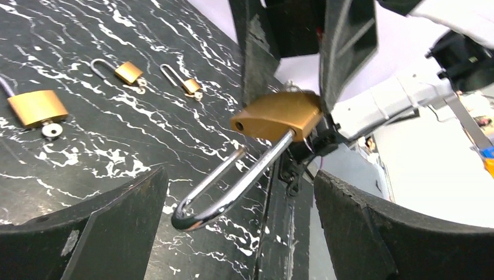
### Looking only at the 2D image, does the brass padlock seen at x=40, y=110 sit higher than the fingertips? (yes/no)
Yes.

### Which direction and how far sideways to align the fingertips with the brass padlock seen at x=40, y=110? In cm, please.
Left 24.3 centimeters.

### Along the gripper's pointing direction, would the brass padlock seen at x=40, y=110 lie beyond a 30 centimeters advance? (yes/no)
No.

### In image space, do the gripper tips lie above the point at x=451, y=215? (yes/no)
Yes.

